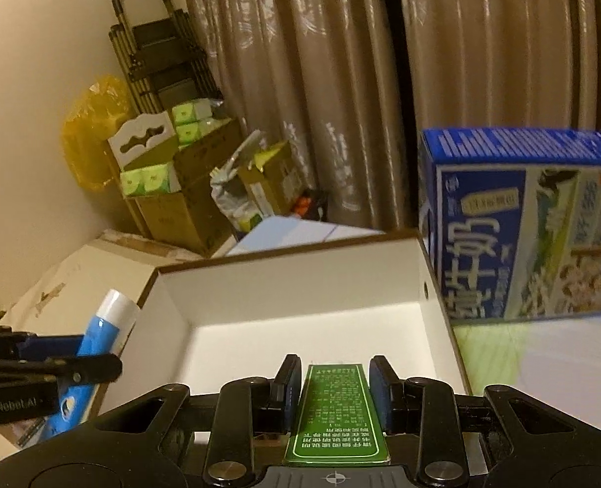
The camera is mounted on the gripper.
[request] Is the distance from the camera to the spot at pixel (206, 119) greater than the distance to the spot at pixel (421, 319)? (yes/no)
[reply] Yes
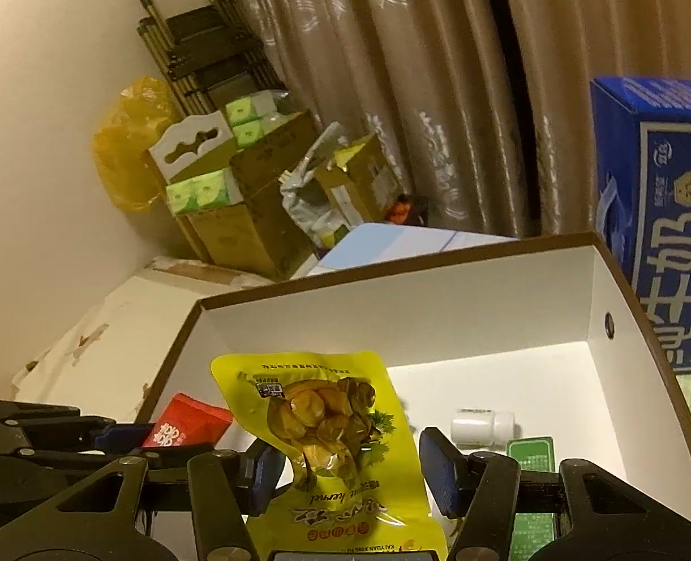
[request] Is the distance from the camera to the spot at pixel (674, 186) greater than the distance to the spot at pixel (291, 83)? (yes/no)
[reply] No
